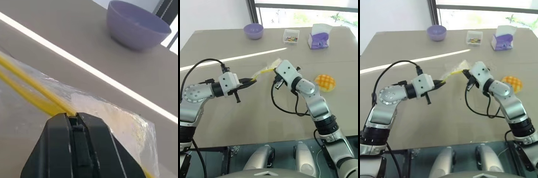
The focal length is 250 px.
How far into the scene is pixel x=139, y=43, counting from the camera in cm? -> 48.0
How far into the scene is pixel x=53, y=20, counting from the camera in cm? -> 47.4
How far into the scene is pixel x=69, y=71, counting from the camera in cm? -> 35.5
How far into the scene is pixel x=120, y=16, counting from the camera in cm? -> 47.6
